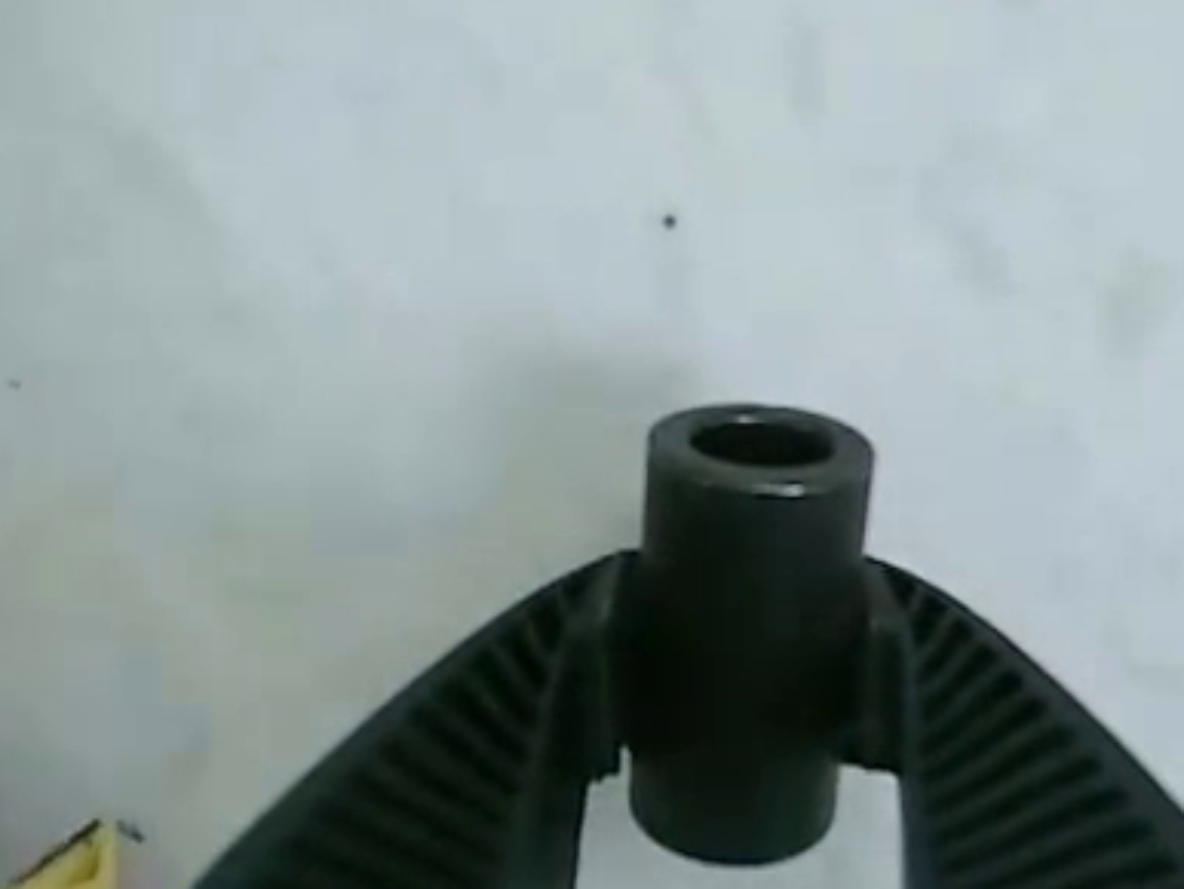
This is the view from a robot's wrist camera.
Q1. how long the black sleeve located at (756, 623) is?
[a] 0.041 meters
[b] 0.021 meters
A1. a

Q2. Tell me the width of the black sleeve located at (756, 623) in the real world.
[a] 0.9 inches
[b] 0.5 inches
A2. a

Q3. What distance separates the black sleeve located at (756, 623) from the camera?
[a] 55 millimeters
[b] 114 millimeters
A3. b

